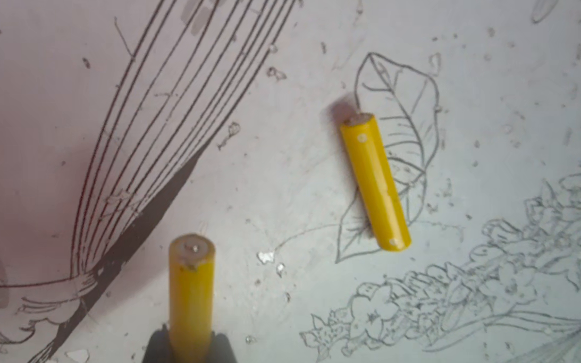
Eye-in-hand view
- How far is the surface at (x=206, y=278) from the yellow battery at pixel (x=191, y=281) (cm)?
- 0.3 centimetres
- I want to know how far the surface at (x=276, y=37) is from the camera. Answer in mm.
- 110 millimetres
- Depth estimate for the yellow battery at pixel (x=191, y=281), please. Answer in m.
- 0.077 metres
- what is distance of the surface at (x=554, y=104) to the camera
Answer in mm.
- 151 millimetres
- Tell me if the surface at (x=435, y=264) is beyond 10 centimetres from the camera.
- yep
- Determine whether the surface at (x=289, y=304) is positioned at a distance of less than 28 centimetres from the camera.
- yep
